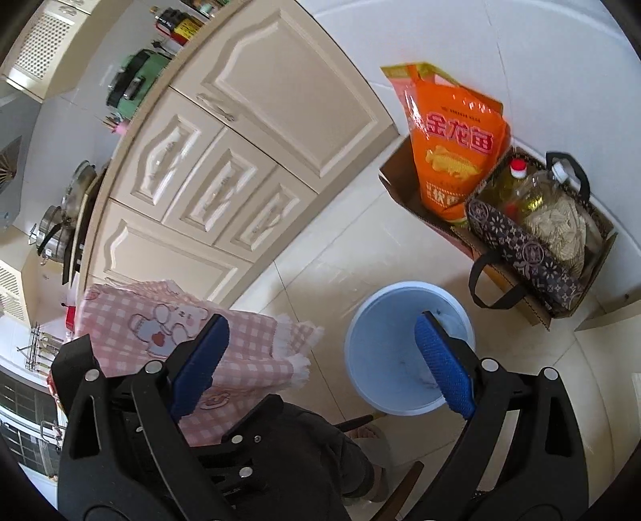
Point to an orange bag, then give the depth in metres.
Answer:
(453,144), 0.436 metres

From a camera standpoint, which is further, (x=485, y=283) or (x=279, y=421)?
(x=485, y=283)

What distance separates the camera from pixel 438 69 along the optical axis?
35.1 cm

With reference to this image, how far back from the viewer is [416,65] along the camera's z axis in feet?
1.223

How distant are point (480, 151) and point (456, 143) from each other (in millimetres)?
58

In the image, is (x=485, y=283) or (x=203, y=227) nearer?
(x=485, y=283)

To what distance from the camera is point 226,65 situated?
0.499 meters

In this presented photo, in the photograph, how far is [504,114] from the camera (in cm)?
30.2

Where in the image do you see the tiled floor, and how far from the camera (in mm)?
(321, 273), 923 mm

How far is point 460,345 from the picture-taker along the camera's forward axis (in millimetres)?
82

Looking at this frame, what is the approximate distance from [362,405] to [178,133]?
97.4cm

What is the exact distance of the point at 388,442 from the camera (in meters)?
0.532

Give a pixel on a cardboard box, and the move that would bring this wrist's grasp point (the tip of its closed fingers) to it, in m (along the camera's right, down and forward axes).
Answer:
(401, 180), offset (0.234, -0.233, 0.564)

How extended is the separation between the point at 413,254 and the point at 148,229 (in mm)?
896

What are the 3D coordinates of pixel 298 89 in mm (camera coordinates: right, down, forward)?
(-71, -473, 631)

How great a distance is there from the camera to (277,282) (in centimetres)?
104.8

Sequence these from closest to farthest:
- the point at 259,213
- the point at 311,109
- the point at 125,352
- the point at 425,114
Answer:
the point at 125,352 < the point at 425,114 < the point at 311,109 < the point at 259,213

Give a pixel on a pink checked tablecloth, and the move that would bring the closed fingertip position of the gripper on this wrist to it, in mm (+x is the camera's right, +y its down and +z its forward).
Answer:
(248, 353), offset (-121, 136, 236)

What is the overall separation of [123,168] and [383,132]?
3.004ft

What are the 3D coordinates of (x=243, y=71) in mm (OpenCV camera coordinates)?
(-217, -485, 532)

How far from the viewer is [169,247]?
2.633 feet

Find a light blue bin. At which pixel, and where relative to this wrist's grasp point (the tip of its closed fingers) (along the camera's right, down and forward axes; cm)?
(385,349), offset (14.8, 20.5, 40.9)
